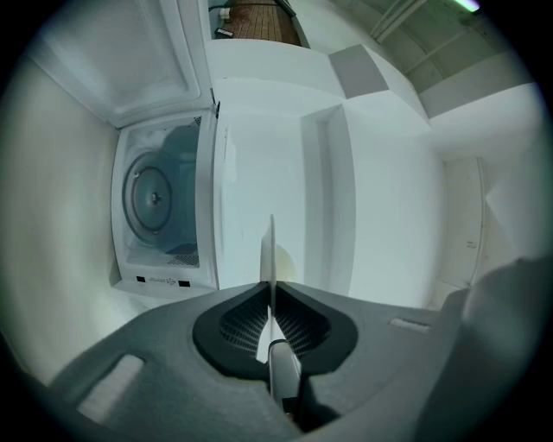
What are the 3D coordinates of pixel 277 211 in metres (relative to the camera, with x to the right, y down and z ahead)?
(0.015, -0.030, 0.580)

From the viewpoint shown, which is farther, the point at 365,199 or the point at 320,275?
the point at 320,275

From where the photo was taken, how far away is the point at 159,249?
28.2 centimetres

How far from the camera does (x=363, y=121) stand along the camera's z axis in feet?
1.563

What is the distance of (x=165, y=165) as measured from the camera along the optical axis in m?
0.326

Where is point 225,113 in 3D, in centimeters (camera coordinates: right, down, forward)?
(-23.3, -50.7, 50.6)

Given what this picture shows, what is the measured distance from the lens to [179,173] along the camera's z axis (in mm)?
408

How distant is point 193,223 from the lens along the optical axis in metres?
0.432

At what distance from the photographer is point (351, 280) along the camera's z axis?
490 mm

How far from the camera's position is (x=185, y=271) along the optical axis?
20.1cm

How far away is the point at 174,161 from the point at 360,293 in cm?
96.9

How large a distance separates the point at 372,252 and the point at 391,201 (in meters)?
0.282

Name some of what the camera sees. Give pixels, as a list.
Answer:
- plate [270,250]

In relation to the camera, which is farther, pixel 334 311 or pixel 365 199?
pixel 365 199

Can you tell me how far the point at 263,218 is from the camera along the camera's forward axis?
56.9 centimetres

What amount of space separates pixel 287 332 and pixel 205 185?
8.90 inches

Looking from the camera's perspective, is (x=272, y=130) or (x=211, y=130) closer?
(x=211, y=130)

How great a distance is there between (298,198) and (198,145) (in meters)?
0.476
